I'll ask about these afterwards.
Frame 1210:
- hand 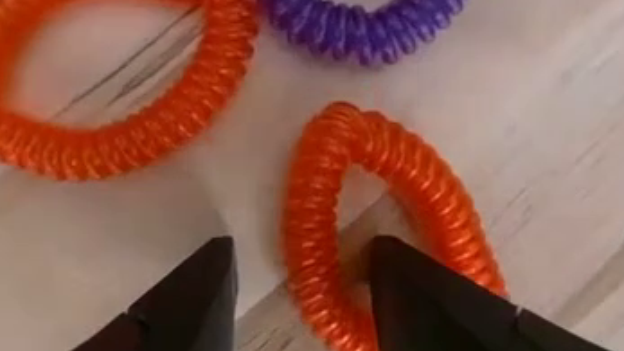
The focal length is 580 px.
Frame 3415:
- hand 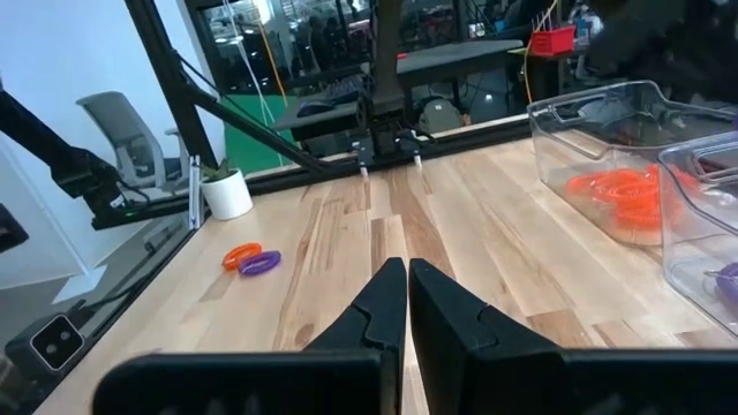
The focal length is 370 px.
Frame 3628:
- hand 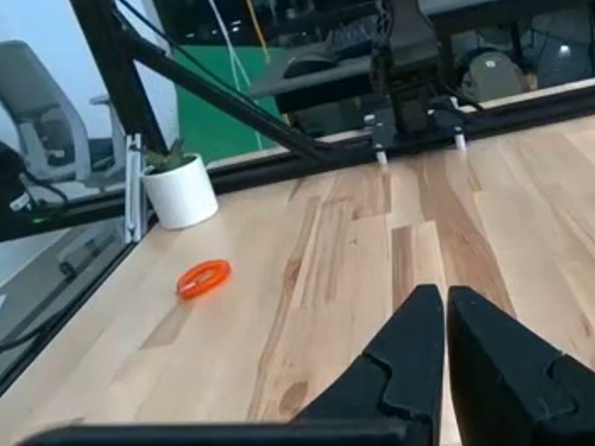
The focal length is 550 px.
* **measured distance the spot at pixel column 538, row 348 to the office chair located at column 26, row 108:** 284.5 centimetres
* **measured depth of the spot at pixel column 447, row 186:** 59.6 centimetres
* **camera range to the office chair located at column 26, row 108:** 260.6 centimetres
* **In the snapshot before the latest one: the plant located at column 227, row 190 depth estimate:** 65.9 centimetres
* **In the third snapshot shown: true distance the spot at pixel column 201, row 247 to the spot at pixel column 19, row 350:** 19.6 centimetres
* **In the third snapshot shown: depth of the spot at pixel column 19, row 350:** 53.3 centimetres
